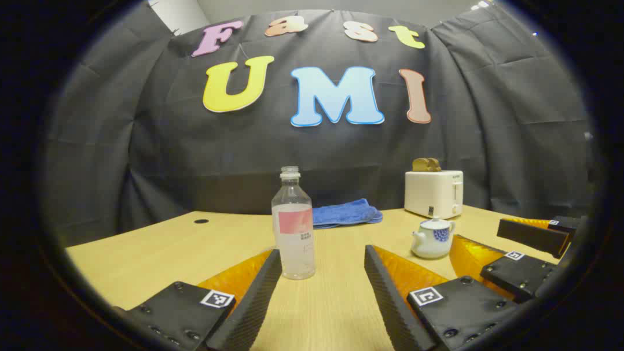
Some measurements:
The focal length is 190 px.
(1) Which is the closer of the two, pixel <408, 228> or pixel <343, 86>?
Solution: Should be pixel <408, 228>.
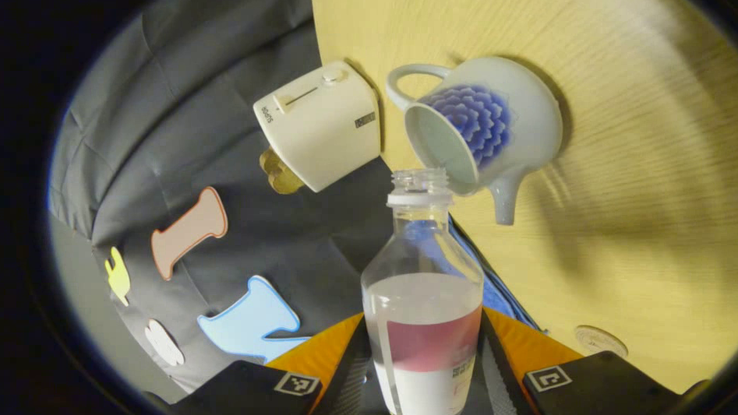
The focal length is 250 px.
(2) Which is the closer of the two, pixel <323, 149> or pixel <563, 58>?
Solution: Should be pixel <563, 58>.
